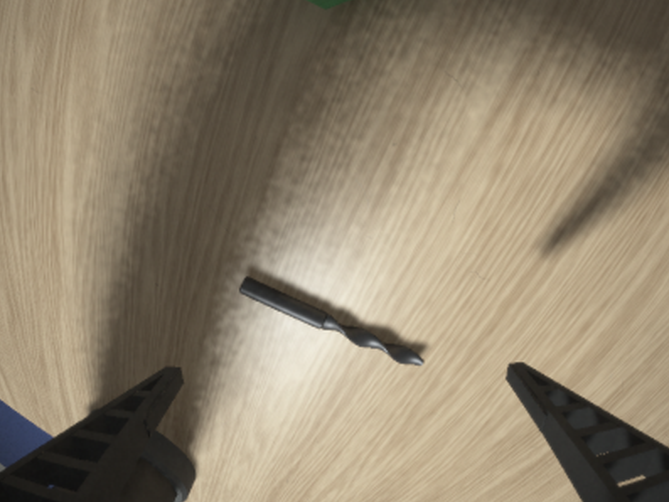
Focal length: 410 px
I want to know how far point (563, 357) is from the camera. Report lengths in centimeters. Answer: 14.9 centimeters.
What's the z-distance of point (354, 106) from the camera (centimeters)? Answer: 11.9 centimeters.
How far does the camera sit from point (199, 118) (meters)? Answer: 0.128 meters.
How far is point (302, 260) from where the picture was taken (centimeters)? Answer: 14.7 centimeters.
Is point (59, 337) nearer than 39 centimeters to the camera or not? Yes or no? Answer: Yes.
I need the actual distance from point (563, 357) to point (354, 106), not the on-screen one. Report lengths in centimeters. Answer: 13.0 centimeters.
